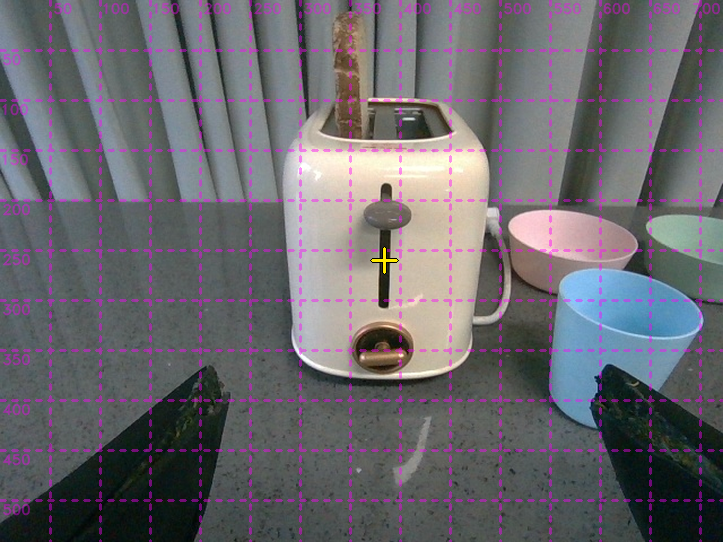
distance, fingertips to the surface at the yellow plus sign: 0.160 m.
